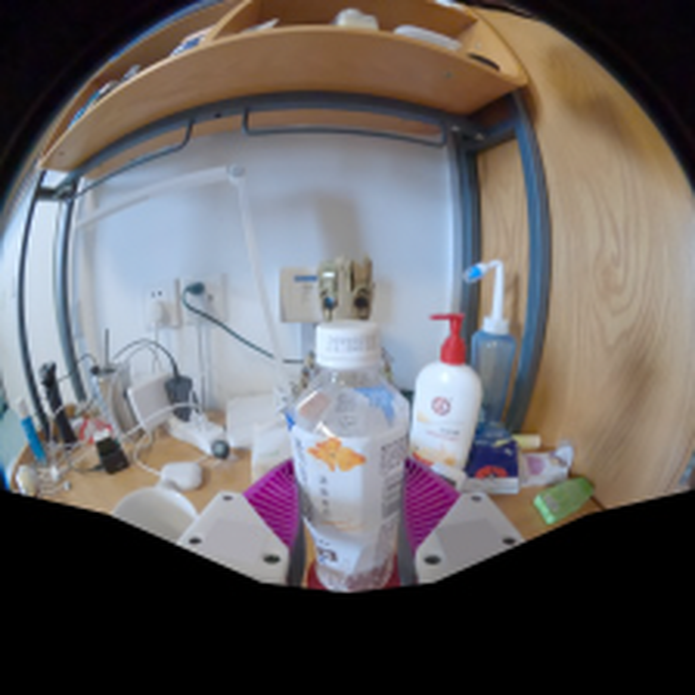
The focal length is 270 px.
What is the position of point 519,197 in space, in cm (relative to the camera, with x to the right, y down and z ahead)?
(26.2, -22.9, 30.4)

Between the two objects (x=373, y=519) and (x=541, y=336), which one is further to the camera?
(x=541, y=336)

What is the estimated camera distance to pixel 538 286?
284mm

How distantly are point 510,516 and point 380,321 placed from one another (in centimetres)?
37.3

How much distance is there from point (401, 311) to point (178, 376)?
0.390 m

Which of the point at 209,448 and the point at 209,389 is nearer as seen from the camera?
the point at 209,448

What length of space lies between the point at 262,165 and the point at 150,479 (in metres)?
0.509

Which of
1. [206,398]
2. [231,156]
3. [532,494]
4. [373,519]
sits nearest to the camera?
[373,519]

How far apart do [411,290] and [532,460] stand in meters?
0.349

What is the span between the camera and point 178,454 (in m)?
0.312

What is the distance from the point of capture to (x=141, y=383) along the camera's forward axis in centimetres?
31.1

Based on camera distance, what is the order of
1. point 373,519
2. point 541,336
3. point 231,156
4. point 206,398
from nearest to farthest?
point 373,519
point 541,336
point 231,156
point 206,398

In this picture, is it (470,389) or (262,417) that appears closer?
(470,389)

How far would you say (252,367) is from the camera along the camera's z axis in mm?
450

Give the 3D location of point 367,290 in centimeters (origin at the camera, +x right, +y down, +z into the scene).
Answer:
(2.1, -6.3, 30.0)

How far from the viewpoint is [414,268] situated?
18.32 inches

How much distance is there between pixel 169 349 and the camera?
409mm

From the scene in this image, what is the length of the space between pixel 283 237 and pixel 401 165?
10.01 inches

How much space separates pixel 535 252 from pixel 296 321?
14.03 inches

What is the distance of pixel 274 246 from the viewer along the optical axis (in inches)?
16.07

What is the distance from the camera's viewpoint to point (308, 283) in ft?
1.269

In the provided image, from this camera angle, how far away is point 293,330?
1.442 feet

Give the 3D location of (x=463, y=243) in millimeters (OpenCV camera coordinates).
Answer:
(210, -187, 440)
